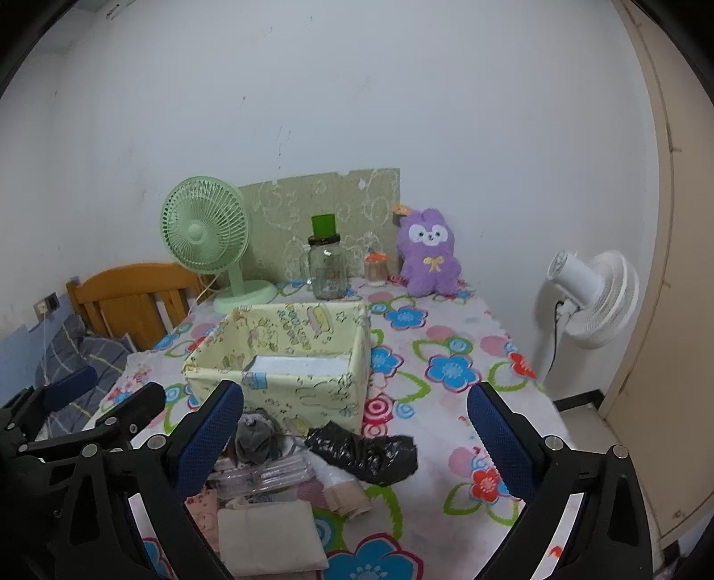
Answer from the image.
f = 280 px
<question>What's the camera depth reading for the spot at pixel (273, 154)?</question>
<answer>Around 61.6 centimeters.</answer>
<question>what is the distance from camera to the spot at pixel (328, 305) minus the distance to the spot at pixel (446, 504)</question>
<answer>Around 17.9 centimeters.</answer>
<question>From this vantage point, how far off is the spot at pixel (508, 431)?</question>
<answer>Around 7.2 centimeters.</answer>
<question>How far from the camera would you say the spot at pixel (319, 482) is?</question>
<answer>Around 23.4 centimeters.</answer>
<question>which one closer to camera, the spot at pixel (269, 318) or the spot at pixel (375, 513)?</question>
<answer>The spot at pixel (375, 513).</answer>
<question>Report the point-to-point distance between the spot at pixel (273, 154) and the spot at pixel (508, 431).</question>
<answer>Around 74.3 centimeters.</answer>
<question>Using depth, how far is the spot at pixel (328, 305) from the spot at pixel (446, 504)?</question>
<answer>Around 28.5 centimeters.</answer>
